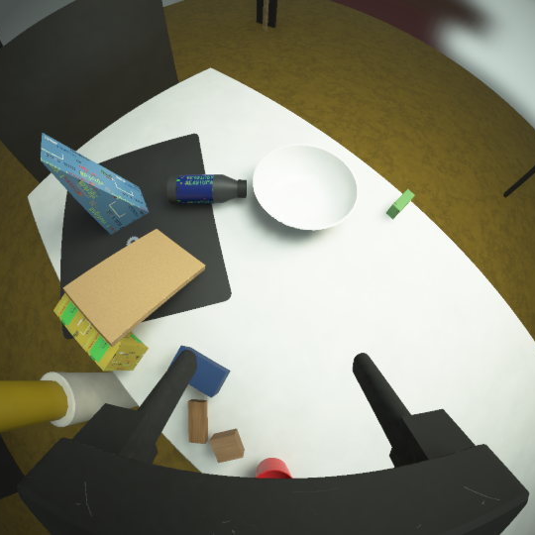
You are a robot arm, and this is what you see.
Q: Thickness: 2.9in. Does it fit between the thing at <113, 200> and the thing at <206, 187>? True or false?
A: false
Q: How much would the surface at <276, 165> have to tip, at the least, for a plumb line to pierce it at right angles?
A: 53°
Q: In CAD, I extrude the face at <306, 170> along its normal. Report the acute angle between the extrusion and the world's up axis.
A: 40°
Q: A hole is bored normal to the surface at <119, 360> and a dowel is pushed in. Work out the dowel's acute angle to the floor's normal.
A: 90°
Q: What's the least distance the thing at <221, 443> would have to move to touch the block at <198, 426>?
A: 0.3in
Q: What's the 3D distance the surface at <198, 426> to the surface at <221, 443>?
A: 1.5in
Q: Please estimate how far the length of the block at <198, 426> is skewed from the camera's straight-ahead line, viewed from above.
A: 3°
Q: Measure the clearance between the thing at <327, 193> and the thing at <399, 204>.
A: 2.7in
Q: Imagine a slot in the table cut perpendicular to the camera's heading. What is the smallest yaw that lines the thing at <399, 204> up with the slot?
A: 42°
